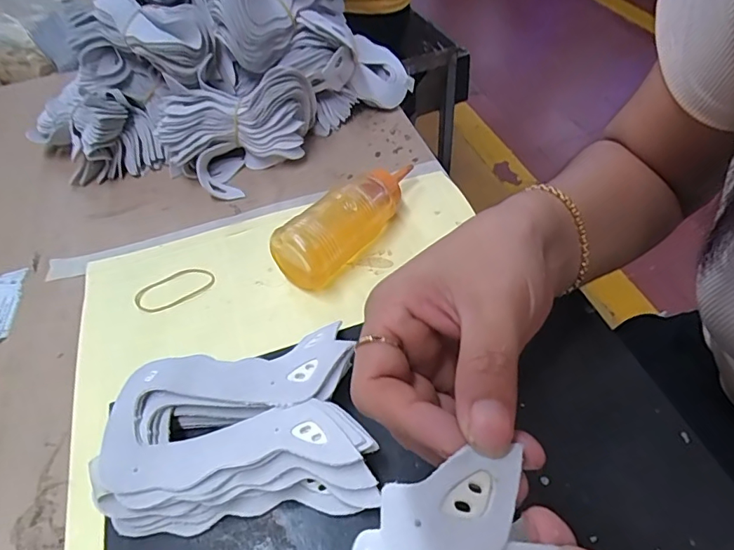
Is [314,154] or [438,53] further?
[438,53]

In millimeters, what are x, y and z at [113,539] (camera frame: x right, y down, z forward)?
(-126, 131, 248)

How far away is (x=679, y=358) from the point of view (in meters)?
0.37

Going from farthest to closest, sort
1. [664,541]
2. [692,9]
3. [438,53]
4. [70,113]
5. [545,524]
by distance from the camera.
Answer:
1. [438,53]
2. [70,113]
3. [692,9]
4. [664,541]
5. [545,524]

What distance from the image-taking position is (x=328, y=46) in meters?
0.46

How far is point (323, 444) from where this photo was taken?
0.24 meters

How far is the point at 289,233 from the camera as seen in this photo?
1.148ft

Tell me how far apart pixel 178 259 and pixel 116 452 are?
186 millimetres

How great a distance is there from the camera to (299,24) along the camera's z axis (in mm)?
457

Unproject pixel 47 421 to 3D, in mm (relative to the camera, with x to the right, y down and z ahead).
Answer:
(-205, 94, 319)

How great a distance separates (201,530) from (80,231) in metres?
0.30

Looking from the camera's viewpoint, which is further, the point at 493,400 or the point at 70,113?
the point at 70,113

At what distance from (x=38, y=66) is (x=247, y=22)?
429mm

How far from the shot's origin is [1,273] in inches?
16.18

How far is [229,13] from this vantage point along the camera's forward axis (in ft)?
1.38

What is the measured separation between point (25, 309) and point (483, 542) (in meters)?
0.38

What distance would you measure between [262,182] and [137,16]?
169 mm

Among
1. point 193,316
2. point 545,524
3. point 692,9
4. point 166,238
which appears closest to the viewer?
point 545,524

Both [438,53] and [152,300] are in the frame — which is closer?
[152,300]

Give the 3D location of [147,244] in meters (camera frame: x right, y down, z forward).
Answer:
(-0.185, -0.026, 0.422)

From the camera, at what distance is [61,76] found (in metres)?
0.63

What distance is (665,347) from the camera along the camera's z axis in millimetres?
392

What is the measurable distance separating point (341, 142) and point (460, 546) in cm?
42.4
